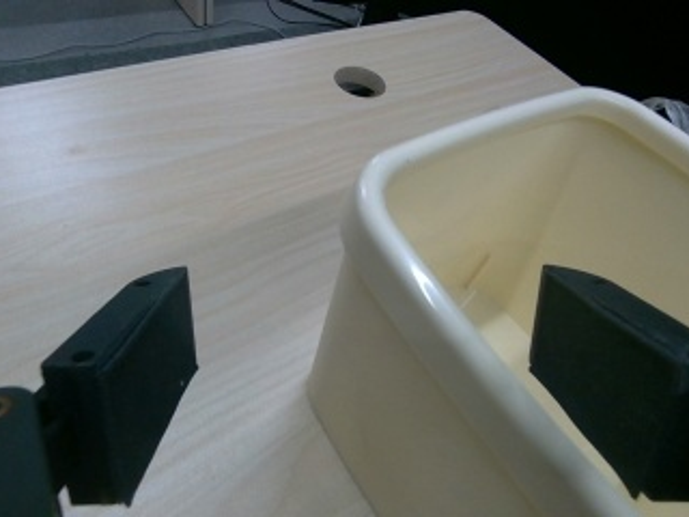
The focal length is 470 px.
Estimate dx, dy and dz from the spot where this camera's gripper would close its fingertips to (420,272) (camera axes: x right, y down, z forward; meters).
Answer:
(0.015, -0.004, 0.015)

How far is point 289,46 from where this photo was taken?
1.483 feet

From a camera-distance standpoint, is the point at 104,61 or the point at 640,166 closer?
the point at 640,166

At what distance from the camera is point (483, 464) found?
14.2 centimetres

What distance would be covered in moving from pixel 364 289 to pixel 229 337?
12.2 cm

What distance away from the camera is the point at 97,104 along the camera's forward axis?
34.5 cm

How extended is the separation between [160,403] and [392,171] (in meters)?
0.11

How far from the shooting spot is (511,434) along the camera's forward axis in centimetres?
11.2

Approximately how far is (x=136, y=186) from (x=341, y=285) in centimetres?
19.5

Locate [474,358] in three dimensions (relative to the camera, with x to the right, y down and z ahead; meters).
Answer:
(0.032, 0.025, 0.117)

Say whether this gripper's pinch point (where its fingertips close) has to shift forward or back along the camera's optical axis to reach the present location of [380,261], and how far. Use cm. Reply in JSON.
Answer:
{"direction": "forward", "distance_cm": 2.0}

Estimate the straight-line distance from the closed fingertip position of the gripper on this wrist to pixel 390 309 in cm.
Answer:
2.3

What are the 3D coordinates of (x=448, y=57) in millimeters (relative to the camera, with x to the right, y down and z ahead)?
(112, -216, 505)

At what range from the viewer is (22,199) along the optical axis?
0.921 feet

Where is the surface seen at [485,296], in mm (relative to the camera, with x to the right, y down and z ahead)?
(93, 25, 312)

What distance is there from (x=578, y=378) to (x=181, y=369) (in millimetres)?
74

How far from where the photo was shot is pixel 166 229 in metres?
0.29

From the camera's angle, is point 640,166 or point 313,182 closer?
point 640,166

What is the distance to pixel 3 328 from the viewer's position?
0.23 m

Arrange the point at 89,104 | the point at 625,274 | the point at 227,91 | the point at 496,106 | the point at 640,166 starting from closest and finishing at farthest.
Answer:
1. the point at 640,166
2. the point at 625,274
3. the point at 89,104
4. the point at 227,91
5. the point at 496,106

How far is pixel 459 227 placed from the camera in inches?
9.05

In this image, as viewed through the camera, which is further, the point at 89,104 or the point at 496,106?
the point at 496,106

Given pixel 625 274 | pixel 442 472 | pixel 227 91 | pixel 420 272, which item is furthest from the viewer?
pixel 227 91

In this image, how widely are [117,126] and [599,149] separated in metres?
0.31

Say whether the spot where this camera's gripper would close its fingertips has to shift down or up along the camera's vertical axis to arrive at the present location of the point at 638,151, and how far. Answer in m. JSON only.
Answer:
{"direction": "up", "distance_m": 0.054}

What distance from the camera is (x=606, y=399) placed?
8.0 centimetres

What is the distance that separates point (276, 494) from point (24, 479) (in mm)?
190
